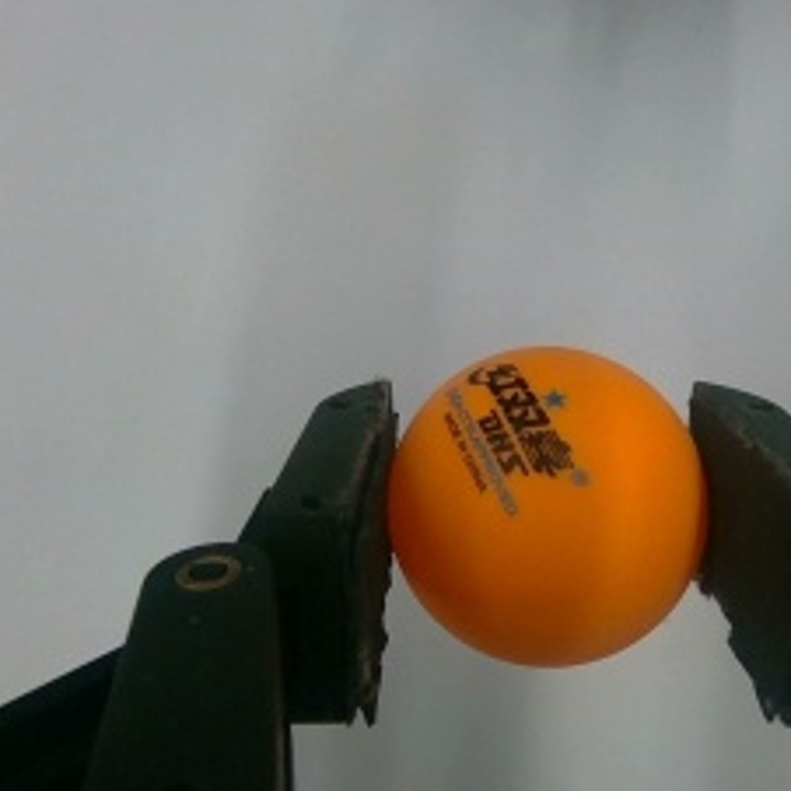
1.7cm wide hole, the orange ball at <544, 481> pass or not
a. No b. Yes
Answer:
a.
